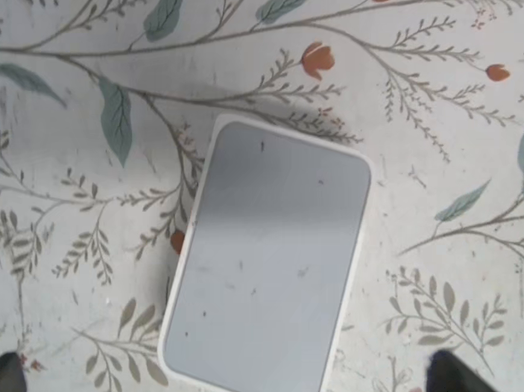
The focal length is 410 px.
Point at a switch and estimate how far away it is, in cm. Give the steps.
Location: (266, 264)
Endpoints: (184, 243), (350, 287)
Size in the image = sqrt((350 - 184)**2 + (287 - 243)**2) = 172 px
Real size ~ 6.9 cm
Depth = focal length * real size / size in the image = 410 * 6.9 / 172 = 16.4 cm
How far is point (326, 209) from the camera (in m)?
0.164
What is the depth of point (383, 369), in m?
0.180
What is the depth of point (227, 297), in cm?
16.5
